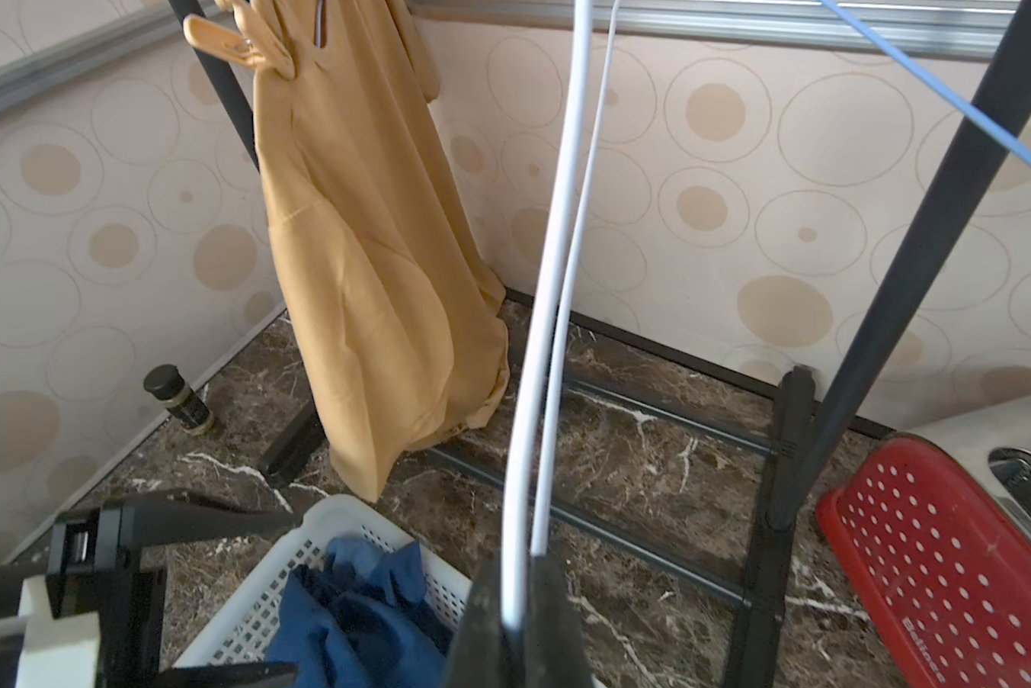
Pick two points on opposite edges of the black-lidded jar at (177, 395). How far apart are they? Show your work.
Physical size ≈ 11.0 cm
Opposite edges: (152, 369), (210, 429)
Size in pixels = √((210 - 152)² + (429 - 369)²) = 83 px
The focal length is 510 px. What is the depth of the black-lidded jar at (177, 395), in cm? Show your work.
Distance = focal length · physical size / size in pixels = 510 · 11.0 / 83 = 67.6 cm
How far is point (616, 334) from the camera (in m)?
0.768
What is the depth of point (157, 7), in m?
0.657
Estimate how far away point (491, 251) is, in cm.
84.6
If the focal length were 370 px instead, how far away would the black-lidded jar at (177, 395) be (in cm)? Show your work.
Distance = focal length · physical size / size in pixels = 370 · 11.0 / 83 = 49.0 cm
